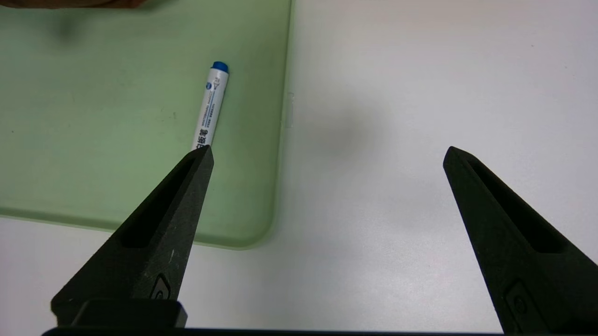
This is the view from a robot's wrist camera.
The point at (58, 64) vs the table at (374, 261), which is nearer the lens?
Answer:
The table at (374, 261).
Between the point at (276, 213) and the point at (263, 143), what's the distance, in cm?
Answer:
Looks like 6.3 centimetres.
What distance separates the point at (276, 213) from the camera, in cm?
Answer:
Approximately 26.8 centimetres.
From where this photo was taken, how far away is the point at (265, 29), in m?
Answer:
The camera is 0.271 metres from the point at (265, 29).
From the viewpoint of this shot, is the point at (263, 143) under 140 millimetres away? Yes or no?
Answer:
No.
